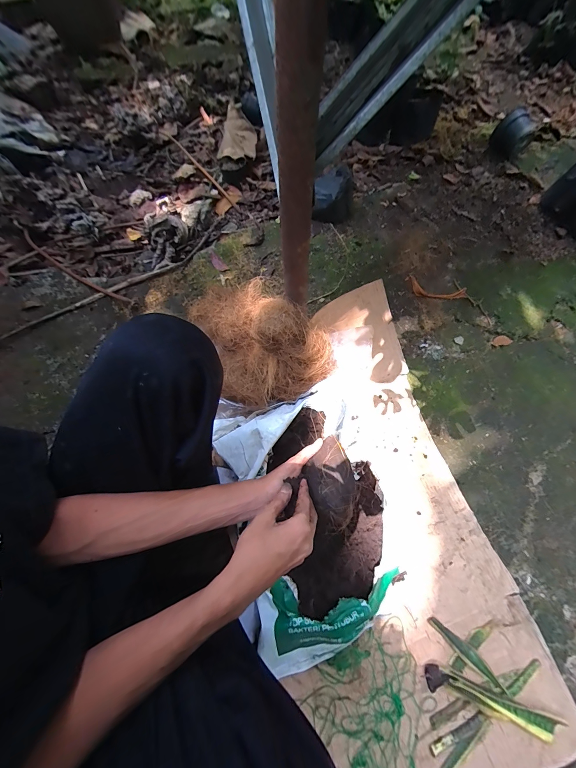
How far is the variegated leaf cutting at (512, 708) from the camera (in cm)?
51.0
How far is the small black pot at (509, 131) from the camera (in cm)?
102.6
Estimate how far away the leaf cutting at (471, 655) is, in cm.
53.5
